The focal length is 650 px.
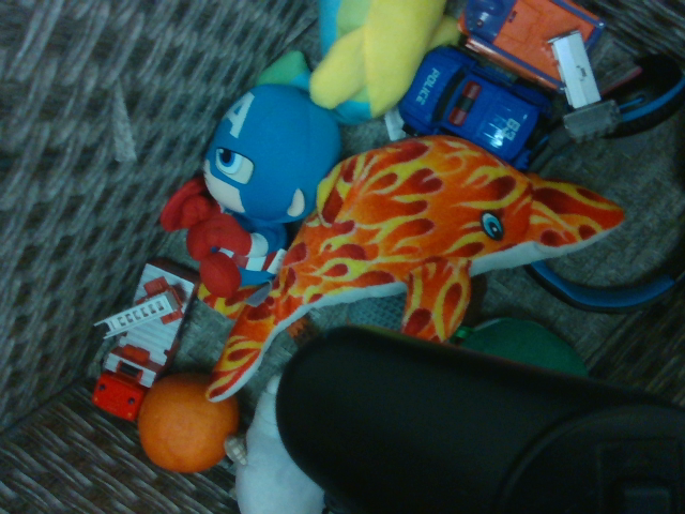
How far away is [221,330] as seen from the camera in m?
0.292

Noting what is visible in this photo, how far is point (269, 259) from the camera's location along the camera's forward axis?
237 millimetres

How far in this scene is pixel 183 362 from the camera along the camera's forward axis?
0.300 meters

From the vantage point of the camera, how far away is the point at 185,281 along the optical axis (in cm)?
27.5
